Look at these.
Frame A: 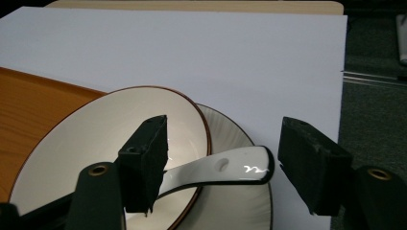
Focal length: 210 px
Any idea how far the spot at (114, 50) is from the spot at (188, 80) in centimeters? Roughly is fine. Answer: My estimate is 17 centimetres.
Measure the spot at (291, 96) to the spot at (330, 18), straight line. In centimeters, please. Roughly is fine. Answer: Somewhere around 17 centimetres.
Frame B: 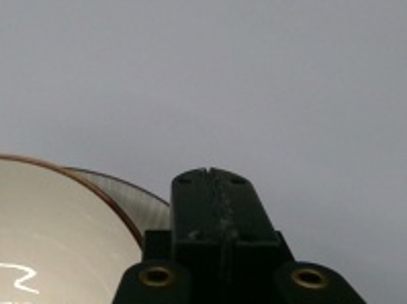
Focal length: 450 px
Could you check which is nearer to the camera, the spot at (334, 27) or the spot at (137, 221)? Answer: Closer: the spot at (137, 221)
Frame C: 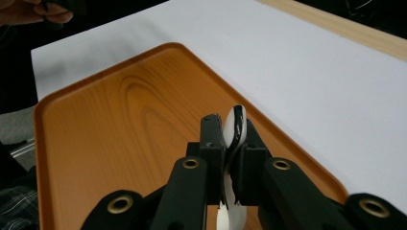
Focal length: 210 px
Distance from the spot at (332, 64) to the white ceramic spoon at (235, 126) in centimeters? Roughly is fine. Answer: Straight line: 32 centimetres.
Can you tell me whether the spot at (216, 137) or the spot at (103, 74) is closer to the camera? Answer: That's the spot at (216, 137).
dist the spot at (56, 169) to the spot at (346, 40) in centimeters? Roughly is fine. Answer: The distance is about 48 centimetres.
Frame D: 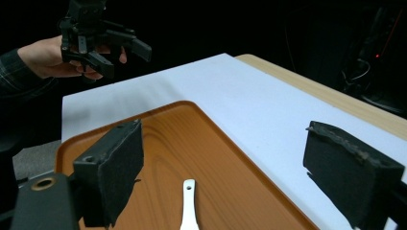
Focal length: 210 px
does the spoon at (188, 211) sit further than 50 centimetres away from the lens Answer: no
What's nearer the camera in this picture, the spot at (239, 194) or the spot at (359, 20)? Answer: The spot at (239, 194) is in front.
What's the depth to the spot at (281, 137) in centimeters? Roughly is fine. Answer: About 36 centimetres.
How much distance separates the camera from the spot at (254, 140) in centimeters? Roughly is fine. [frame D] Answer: About 36 centimetres from the camera.
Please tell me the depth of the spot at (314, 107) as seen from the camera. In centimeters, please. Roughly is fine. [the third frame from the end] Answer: I'd say 24 centimetres.
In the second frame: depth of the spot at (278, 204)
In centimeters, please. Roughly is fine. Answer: I'd estimate 20 centimetres.
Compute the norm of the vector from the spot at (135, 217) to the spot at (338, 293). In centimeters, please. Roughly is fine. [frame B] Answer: The distance is about 11 centimetres.
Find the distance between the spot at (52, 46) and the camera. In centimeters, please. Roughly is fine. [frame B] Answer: Close to 26 centimetres.
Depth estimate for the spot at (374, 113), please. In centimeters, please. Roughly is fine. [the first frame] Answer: The camera is 95 centimetres from the spot at (374, 113).
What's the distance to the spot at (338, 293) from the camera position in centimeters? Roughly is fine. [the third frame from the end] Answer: Estimated at 7 centimetres.
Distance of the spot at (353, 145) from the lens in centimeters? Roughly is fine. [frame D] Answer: Maybe 7 centimetres.
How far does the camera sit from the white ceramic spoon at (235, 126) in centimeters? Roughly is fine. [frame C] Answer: Looks like 8 centimetres.
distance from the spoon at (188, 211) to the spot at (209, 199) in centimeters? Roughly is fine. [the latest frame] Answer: My estimate is 4 centimetres.
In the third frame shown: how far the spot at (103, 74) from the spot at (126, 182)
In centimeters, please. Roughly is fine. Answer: I'd say 22 centimetres.
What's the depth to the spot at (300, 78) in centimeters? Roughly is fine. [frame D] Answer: Looks like 54 centimetres.
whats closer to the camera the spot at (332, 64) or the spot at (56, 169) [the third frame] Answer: Pretty sure it's the spot at (56, 169).
